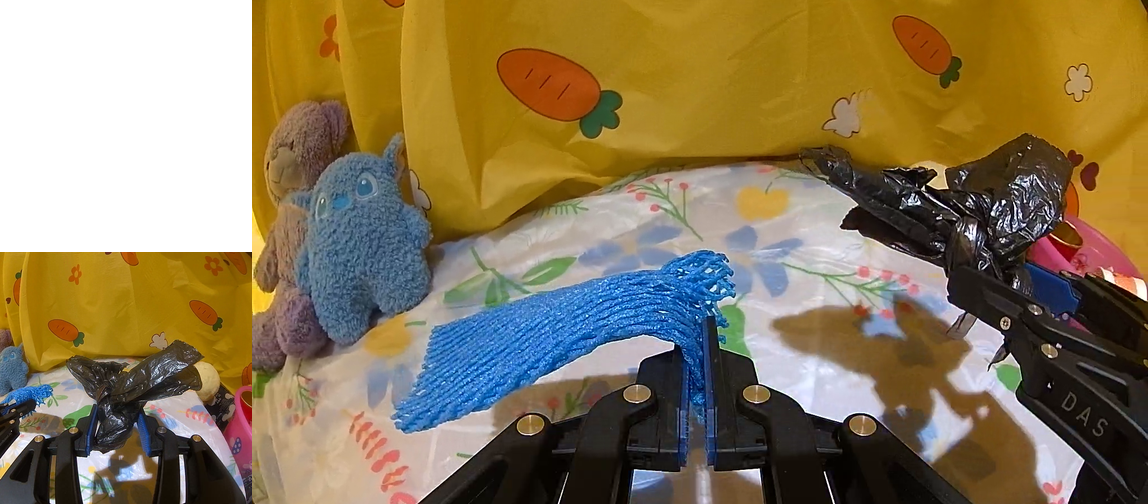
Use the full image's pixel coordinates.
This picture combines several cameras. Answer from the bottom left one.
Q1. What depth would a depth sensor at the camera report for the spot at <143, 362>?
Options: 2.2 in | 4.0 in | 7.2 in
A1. 4.0 in

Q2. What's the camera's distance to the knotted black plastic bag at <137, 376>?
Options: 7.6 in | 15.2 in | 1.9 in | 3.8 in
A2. 3.8 in

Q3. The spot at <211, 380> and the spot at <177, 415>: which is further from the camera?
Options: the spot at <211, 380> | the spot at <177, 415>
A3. the spot at <211, 380>

